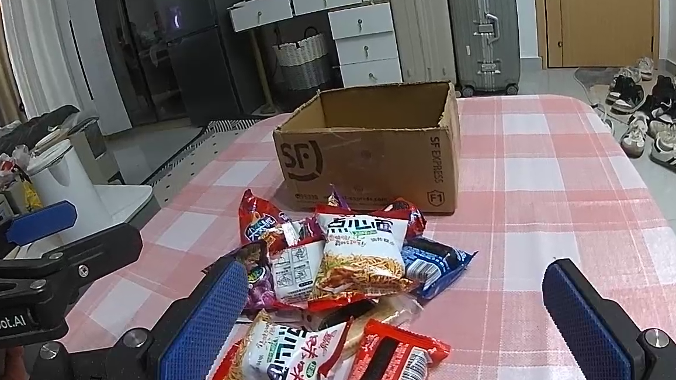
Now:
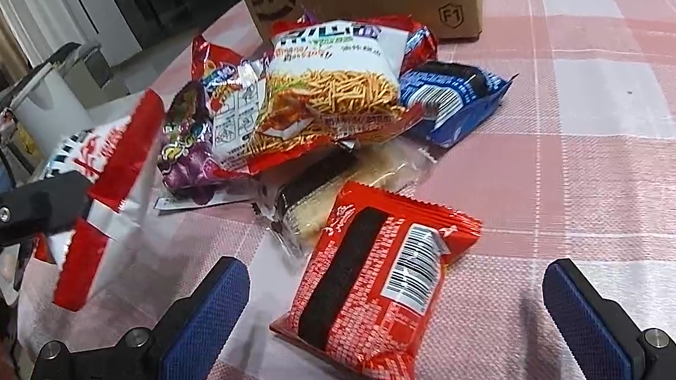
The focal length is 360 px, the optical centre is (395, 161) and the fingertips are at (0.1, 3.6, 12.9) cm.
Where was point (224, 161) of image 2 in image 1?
[284, 297]
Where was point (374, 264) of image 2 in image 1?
[393, 367]
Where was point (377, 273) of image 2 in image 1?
[395, 371]
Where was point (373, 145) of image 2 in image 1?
[384, 297]
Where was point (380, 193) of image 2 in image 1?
[392, 328]
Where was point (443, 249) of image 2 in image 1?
[429, 360]
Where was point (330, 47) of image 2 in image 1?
[364, 238]
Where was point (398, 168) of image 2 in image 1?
[400, 312]
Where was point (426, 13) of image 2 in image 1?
[418, 193]
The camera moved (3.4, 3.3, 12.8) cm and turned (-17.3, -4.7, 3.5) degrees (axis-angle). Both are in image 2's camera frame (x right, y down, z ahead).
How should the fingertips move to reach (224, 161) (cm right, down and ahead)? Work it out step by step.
Match in image 1: (284, 297)
Lens distortion: noticeable, but triangulation still works here
Corrected for the turn = (284, 297) rotated by (17.3, 4.7, -3.5) degrees = (326, 186)
Disparity in x = 326 - 224 = 102 px
Pixels from centre = 326 - 395 = -69 px
Depth = (focal length × move right - pixels from centre × move ahead) / disparity = (360 × 3.4 - (-69) × 12.8) / 102 = (1224 - (-883.2)) / 102 = 2107.2 / 102 = 20.7 cm
Right of the camera ≈ -10.8 cm
Down from the camera ≈ 0.0 cm
From the fingertips = (right, down, depth) - fingertips = (-10.8, 0.0, 20.7) - (0.1, 3.6, 12.9) = (-10.9, -3.6, 7.8) cm
Is that point where the fingertips would close? no
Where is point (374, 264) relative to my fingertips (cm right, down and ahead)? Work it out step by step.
Match in image 1: (393, 367)
Lens distortion: noticeable, but triangulation still works here
Corrected for the turn = (393, 367) rotated by (17.3, 4.7, -3.5) degrees = (429, 240)
Disparity in x = 429 - 374 = 55 px
Pixels from centre = 429 - 395 = 34 px
Depth = (focal length × move right - pixels from centre × move ahead) / disparity = (360 × 3.4 - 34 × 12.8) / 55 = (1224 - 435.2) / 55 = 788.8 / 55 = 14.3 cm
Right of the camera = (x - centre x) × depth / focal length = (374 - 395) × 14.3 / 360 = -0.8 cm
Down from the camera = (y - centre y) × depth / focal length = (264 - 161) × 14.3 / 360 = 4.1 cm
From the fingertips = (right, down, depth) - fingertips = (-0.8, 4.1, 14.3) - (0.1, 3.6, 12.9) = (-0.9, 0.5, 1.4) cm
Is that point where the fingertips would close? maybe
